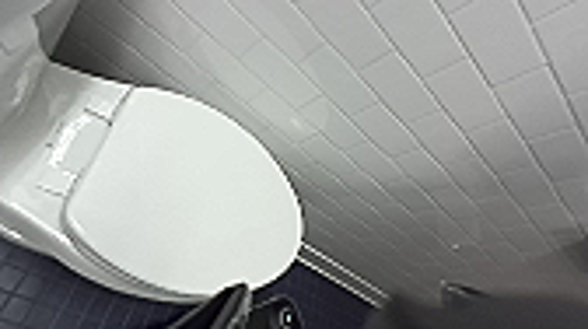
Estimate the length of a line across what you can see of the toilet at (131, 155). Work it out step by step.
Actual size ≈ 32.1 cm
Edges: (62, 261), (172, 94)
Size in pixels = √((172 - 62)² + (261 - 94)²) = 200 px
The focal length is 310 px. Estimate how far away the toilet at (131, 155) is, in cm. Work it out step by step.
Depth = focal length × actual size / size in pixels = 310 × 32.1 / 200 = 49.8 cm
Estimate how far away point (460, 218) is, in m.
0.817
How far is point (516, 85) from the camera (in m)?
0.490
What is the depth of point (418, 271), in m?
1.144
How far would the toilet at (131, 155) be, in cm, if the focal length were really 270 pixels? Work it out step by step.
Depth = focal length × actual size / size in pixels = 270 × 32.1 / 200 = 43.3 cm
